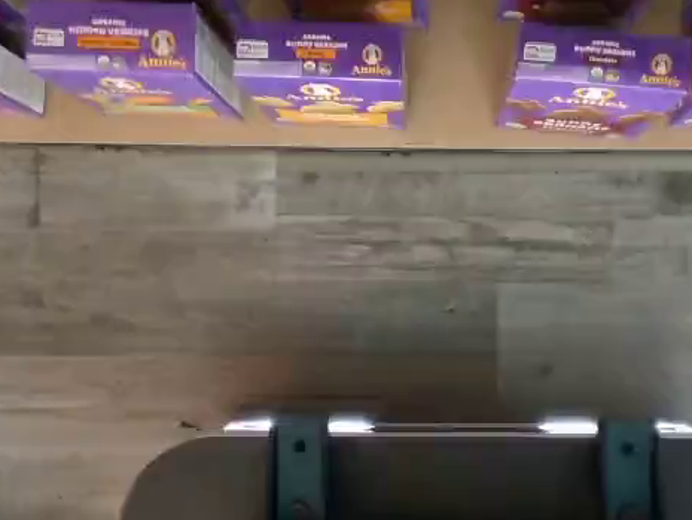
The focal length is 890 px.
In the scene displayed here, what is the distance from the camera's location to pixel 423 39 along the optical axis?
3.063 ft

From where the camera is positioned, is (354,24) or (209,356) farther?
(209,356)

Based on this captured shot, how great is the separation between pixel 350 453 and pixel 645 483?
214 mm

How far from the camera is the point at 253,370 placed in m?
1.011

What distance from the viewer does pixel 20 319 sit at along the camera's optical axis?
103.4cm

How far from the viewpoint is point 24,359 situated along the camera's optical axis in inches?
40.64

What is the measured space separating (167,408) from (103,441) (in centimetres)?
8.1

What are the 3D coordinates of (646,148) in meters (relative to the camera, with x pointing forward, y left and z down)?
(0.948, -0.320, -0.119)

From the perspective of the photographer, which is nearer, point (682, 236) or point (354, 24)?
point (354, 24)

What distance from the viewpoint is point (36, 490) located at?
40.45 inches

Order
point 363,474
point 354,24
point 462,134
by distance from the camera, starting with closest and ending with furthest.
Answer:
point 363,474
point 354,24
point 462,134

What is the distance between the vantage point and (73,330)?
1.029 m

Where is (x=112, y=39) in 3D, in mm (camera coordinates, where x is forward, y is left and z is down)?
(752, 188, -177)

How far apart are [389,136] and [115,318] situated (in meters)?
0.371

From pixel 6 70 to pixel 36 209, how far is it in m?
0.206

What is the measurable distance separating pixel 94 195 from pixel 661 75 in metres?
0.625

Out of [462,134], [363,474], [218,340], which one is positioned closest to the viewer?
[363,474]

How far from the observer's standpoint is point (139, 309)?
40.30 inches

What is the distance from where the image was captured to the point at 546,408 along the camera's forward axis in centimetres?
98.2

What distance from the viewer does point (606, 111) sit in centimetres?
80.2

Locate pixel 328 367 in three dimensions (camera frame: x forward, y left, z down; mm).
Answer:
(1004, 20, 120)

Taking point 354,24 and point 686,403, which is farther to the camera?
point 686,403

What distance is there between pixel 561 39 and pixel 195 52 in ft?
0.973
